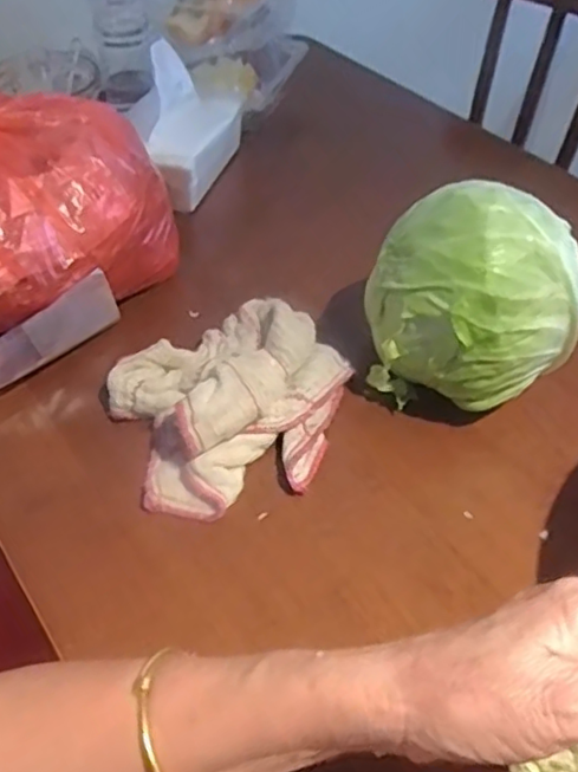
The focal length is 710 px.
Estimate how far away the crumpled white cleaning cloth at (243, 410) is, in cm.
46.3
